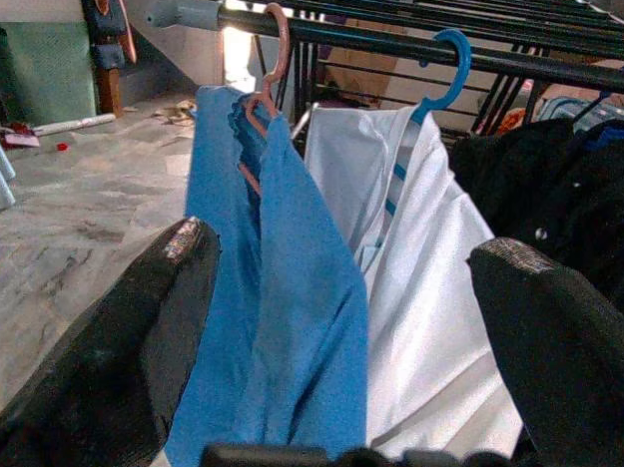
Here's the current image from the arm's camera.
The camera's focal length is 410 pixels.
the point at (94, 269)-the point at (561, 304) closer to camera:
point at (561, 304)
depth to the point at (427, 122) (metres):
0.334
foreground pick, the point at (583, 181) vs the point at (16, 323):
point at (583, 181)
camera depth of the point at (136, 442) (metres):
0.065
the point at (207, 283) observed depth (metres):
0.089
